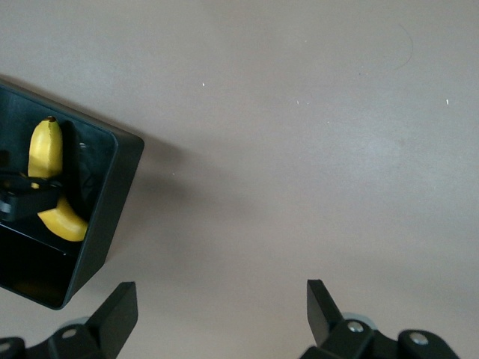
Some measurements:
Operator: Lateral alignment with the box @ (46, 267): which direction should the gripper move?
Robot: Left
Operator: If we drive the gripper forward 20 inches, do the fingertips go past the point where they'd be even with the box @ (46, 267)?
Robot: Yep
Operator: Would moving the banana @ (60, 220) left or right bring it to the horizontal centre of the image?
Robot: Right
